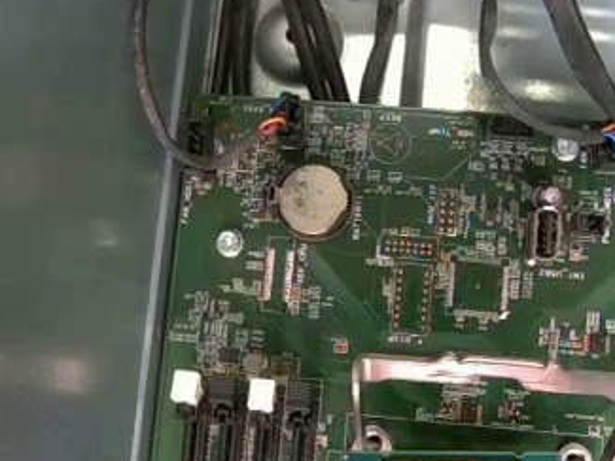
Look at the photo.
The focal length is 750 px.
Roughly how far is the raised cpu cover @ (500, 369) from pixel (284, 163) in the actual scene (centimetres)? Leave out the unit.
8.5
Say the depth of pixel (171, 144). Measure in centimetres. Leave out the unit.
20.0
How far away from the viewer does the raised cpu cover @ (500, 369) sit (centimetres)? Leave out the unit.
20.5
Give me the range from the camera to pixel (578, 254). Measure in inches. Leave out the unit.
8.1
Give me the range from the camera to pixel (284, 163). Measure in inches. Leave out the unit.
8.7
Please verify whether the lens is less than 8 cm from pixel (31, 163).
no
